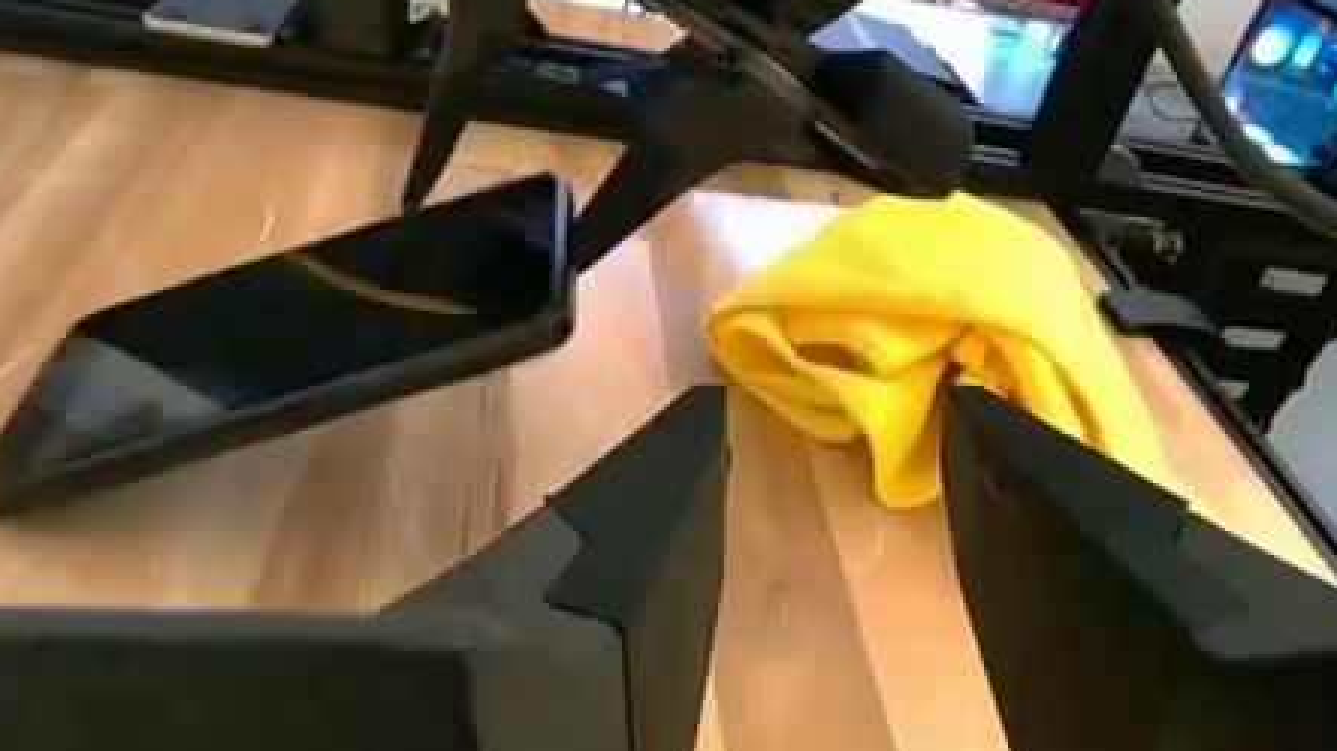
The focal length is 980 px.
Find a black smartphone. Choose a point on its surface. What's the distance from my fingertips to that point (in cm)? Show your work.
Where the fingertips would meet: pixel (842, 435), depth ≈ 11.0 cm
Black smartphone: pixel (424, 300), depth ≈ 24.2 cm
Ahead = object depth − fingertip depth = 24.2 − 11.0 = 13.2 cm
Right of the fingertips ≈ -9.1 cm
Down from the fingertips ≈ -1.0 cm
Total distance = √(ahead² + right² + down²) = √(13.2² + (-9.1)² + (-1.0)²) = 16.1 cm
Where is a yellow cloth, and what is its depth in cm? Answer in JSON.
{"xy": [928, 288], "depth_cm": 30.2}
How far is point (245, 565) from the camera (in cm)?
24.2
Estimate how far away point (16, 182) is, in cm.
32.8
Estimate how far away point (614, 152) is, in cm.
45.0
